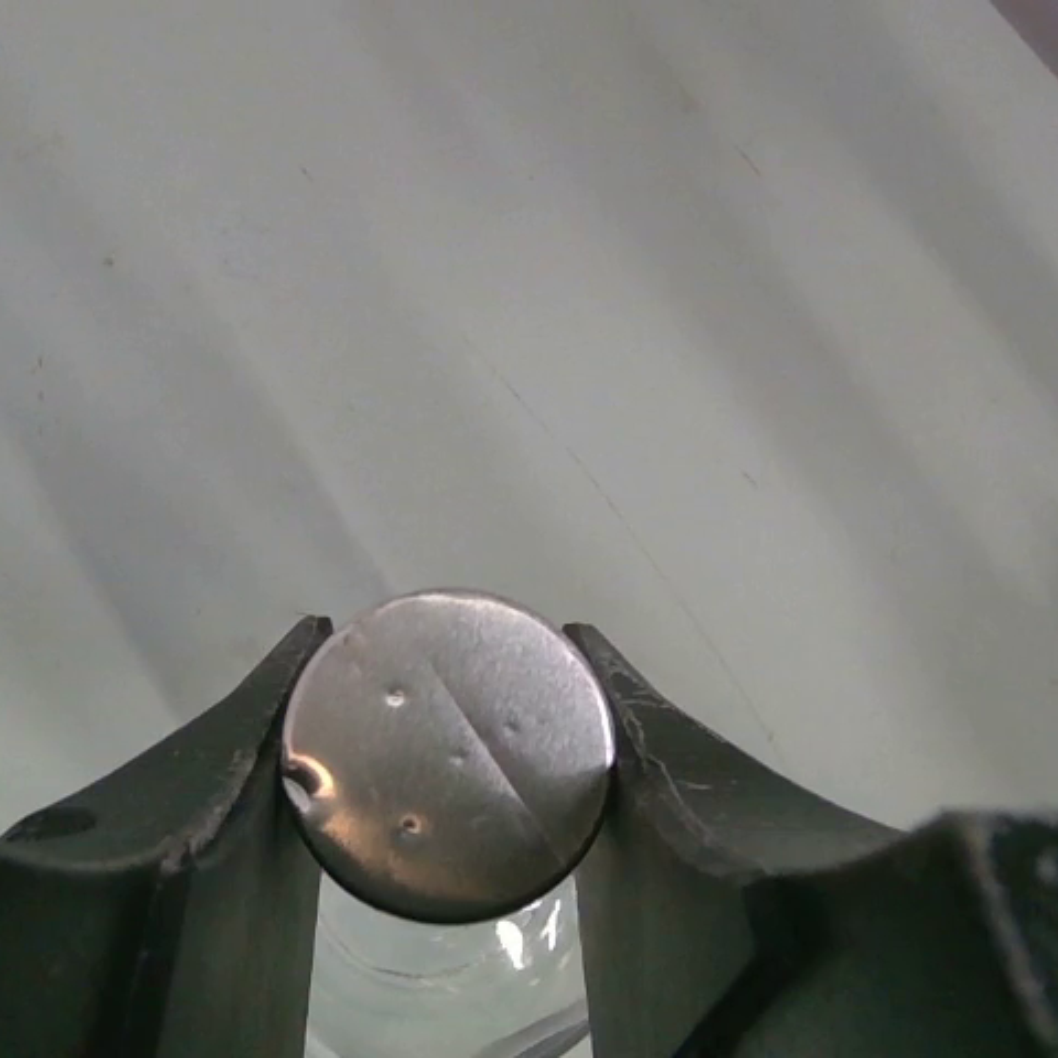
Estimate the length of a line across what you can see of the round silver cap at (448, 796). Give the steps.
Actual size ≈ 3.5 cm
Endpoints: (448, 591), (448, 922)
Size in pixels = 922 − 591 = 331 px
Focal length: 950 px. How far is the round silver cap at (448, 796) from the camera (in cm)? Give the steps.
Distance from the camera = focal length × actual size ÷ size in pixels = 950 × 3.5 ÷ 331 = 10.0 cm
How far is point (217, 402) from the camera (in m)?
0.41
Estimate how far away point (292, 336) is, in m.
0.42
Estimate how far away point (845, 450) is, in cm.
45.8
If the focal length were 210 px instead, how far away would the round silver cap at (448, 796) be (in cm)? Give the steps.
Distance from the camera = focal length × actual size ÷ size in pixels = 210 × 3.5 ÷ 331 = 2.2 cm
